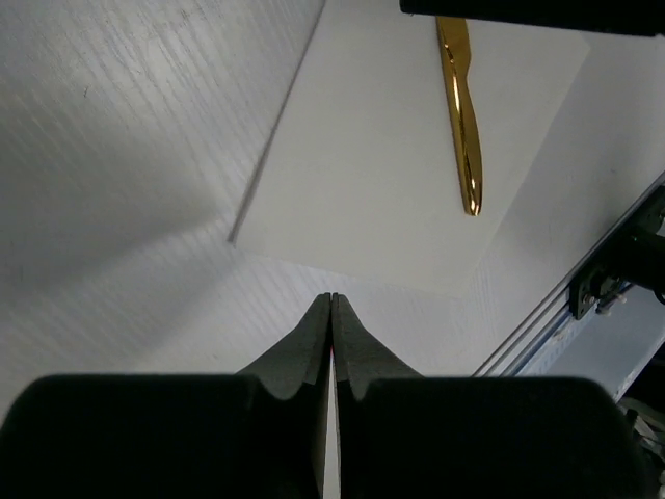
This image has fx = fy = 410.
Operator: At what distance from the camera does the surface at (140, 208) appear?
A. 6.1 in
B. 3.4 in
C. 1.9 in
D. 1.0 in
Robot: A
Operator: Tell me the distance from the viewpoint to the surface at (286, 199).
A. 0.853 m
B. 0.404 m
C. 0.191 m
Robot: C
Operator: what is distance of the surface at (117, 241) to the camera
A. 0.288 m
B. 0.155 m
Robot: B
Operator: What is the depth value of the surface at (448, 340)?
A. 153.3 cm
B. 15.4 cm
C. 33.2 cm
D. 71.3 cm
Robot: C
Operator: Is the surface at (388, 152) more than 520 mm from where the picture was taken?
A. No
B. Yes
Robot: A
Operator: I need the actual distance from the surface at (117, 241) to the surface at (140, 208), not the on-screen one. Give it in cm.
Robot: 1.5 cm
